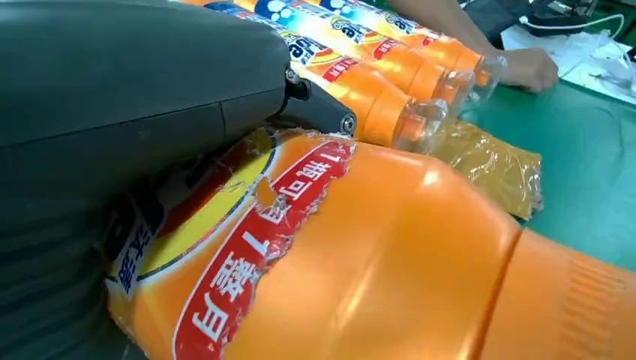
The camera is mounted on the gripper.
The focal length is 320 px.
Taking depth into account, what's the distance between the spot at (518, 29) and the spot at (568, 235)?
About 0.487 metres.

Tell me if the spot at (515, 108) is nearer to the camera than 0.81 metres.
yes

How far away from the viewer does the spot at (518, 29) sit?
It's 0.576 metres away.

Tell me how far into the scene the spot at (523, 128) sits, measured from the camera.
0.348 metres, roughly.

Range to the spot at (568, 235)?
Roughly 0.247 metres.

